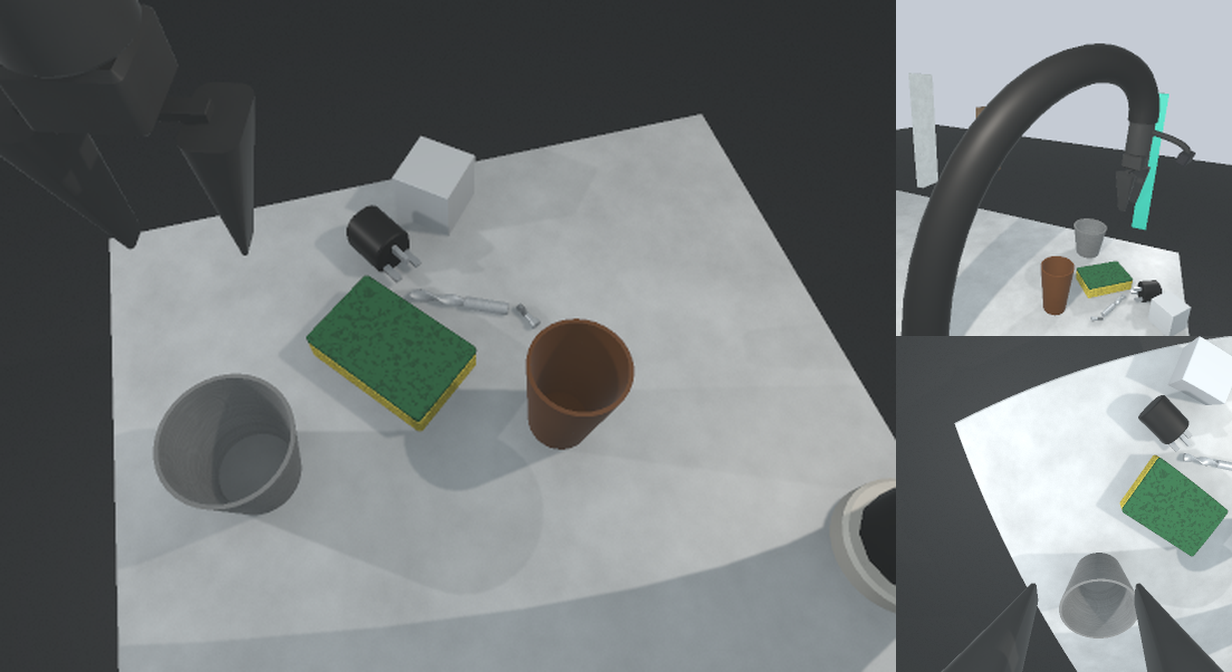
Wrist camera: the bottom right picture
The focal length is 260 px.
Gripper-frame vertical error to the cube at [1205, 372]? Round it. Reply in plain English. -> In the eye-in-hand camera, the up/down gap between the gripper's aim and the cube at [1205, 372] is 17 cm up.
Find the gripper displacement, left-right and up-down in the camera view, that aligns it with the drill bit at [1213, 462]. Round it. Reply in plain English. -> Along its own axes, the gripper should go toward the drill bit at [1213, 462] by 15 cm to the right and 7 cm up.
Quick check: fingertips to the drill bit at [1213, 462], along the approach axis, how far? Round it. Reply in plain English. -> Along the tool axis, the drill bit at [1213, 462] sits beyond the tool tip by 15 cm.
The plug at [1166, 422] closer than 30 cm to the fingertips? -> yep
